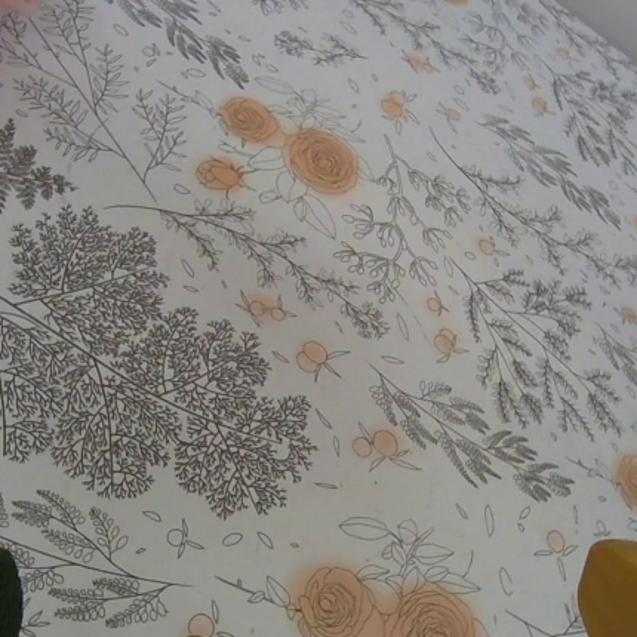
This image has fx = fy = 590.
<question>distance gripper fingertips→the flowered table cloth located at (114,371)? No need to be exact.</question>
<answer>~0.14 metres</answer>
